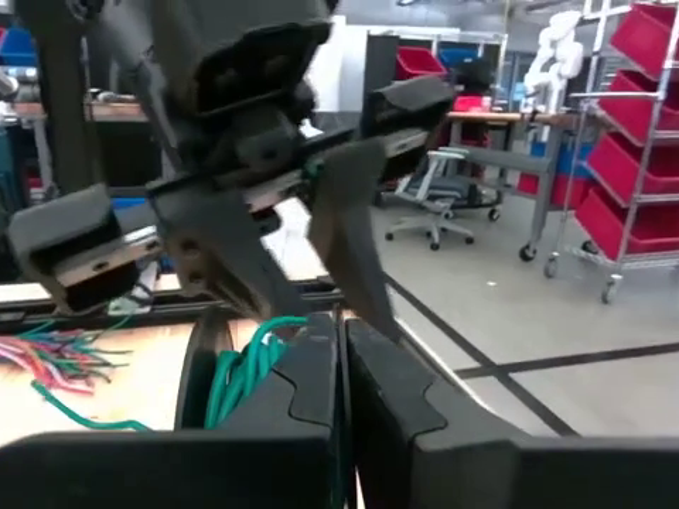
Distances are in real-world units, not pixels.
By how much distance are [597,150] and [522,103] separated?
0.612 metres

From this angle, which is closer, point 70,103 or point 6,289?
point 70,103

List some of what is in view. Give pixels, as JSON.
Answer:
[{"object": "teal cord", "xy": [245, 371]}]

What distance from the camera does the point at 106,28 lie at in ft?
0.697

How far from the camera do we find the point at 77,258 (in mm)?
154

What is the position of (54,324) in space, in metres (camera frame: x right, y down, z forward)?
(-0.345, 0.085, 0.520)

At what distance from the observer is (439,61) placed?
454.1 centimetres

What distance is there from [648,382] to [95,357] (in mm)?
2150

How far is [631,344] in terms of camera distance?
7.381 ft

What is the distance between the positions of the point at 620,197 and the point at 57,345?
9.393 ft

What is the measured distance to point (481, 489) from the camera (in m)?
0.045

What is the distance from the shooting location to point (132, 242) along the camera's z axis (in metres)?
0.167

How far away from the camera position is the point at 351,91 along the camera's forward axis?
4832 millimetres

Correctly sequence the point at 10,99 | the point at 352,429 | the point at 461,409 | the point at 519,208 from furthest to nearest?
the point at 519,208, the point at 10,99, the point at 352,429, the point at 461,409

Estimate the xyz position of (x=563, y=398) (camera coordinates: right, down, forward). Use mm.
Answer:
(844, 545, 1808)

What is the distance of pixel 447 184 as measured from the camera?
3607mm

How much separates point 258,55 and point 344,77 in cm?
497.5

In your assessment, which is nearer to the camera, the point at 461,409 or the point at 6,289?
the point at 461,409
